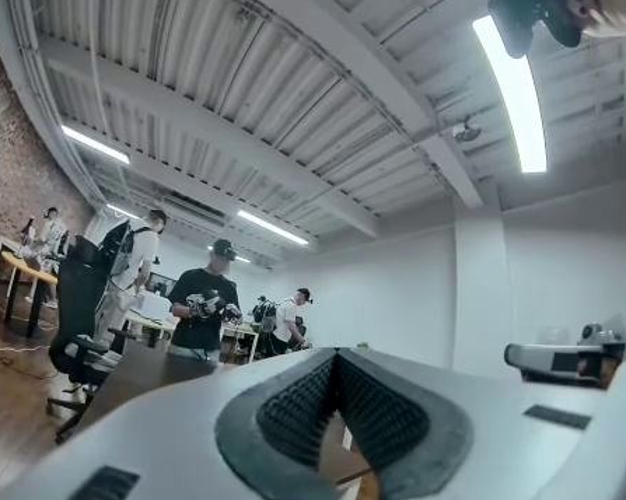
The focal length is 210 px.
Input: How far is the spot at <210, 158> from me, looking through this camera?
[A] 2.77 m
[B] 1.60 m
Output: [A] 2.77 m
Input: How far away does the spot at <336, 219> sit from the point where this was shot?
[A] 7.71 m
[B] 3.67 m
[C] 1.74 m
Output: [B] 3.67 m
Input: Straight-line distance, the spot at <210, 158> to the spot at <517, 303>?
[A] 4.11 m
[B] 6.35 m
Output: [A] 4.11 m
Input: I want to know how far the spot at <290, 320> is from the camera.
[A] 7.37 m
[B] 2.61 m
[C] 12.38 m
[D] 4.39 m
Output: [B] 2.61 m
